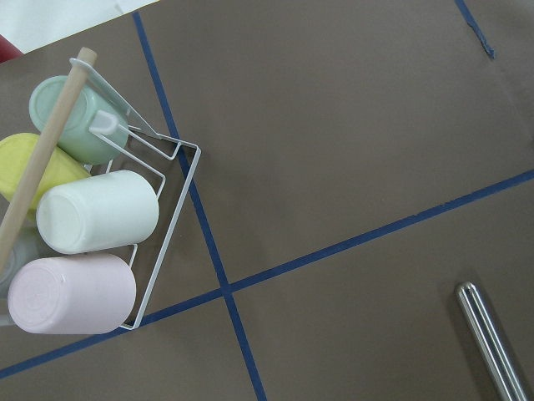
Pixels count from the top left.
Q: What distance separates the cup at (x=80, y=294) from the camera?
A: 0.310 meters.
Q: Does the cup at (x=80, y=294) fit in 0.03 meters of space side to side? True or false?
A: False.
